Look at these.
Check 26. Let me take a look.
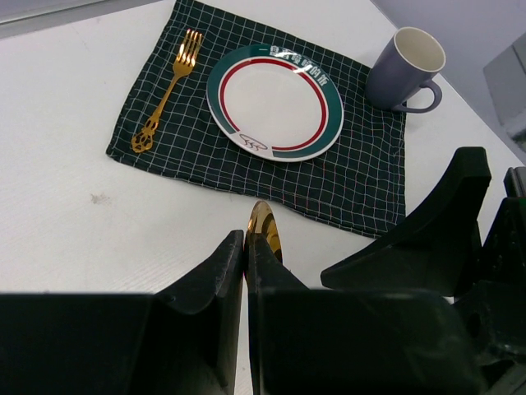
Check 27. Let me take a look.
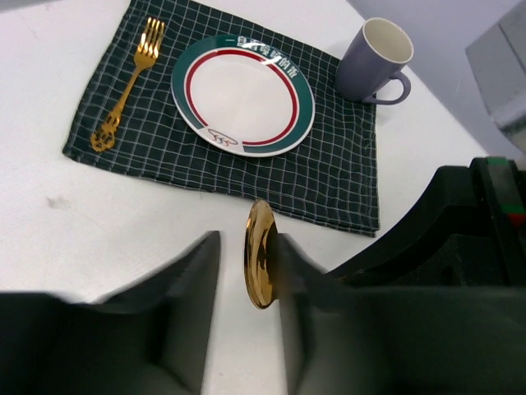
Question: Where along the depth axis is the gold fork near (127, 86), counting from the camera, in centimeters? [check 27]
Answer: approximately 40.3cm

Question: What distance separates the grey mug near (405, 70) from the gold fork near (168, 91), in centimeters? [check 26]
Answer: approximately 32.5cm

